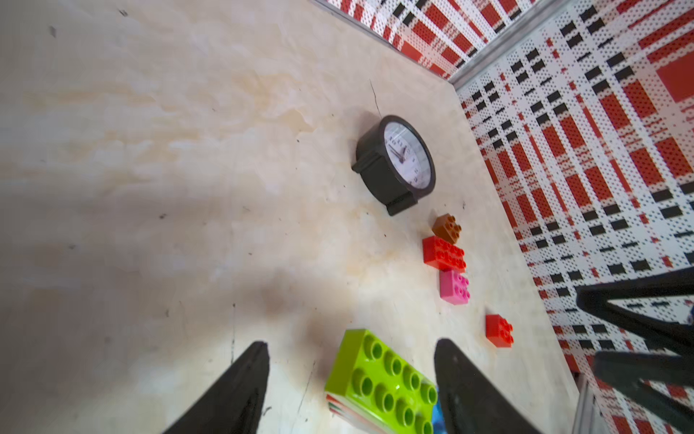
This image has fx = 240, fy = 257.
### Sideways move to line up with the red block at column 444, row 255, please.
right 119 mm

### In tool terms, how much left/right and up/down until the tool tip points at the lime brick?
right 12 mm, then down 40 mm

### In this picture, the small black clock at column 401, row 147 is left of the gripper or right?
right

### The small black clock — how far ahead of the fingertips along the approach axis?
255 mm

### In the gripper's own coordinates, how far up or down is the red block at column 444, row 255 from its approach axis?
down 93 mm

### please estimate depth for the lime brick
126 mm

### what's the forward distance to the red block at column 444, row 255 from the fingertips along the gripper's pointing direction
190 mm

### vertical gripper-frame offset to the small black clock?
up 19 mm

